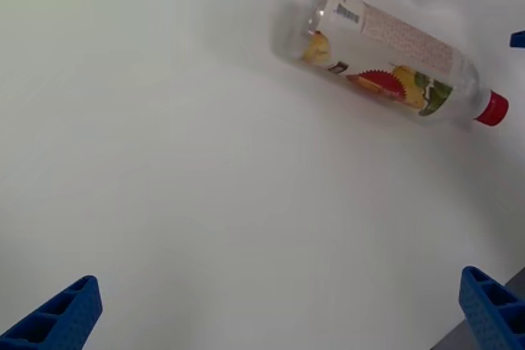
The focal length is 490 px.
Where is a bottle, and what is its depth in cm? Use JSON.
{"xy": [360, 44], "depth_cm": 40.1}
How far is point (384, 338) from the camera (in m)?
0.36
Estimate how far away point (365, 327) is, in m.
0.36
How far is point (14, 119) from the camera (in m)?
0.33
